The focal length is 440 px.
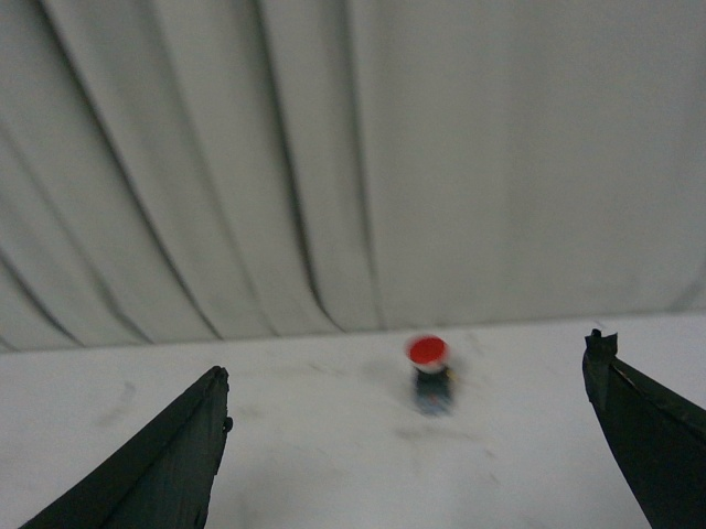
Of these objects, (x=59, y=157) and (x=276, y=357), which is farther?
(x=276, y=357)

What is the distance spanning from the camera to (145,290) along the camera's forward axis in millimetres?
554

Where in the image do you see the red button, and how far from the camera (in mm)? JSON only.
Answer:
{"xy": [427, 349], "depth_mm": 415}

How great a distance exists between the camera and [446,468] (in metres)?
0.39

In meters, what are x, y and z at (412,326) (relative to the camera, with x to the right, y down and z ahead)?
(0.073, 0.071, 0.549)

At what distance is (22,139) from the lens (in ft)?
1.47

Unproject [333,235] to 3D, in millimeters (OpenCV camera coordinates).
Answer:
(-21, -37, 465)

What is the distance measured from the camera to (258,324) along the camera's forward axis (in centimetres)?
57.7

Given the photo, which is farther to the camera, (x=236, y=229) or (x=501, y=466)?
(x=236, y=229)

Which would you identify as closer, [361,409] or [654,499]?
[654,499]

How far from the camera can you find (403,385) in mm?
483

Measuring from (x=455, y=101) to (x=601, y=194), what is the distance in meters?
0.17

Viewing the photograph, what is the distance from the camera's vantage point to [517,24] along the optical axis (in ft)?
1.09

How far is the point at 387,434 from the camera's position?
43.1 centimetres

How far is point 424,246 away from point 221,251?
0.23 metres

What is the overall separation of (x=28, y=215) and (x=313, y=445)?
1.389 ft

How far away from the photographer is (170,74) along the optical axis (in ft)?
1.29

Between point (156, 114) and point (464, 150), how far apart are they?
29.1cm
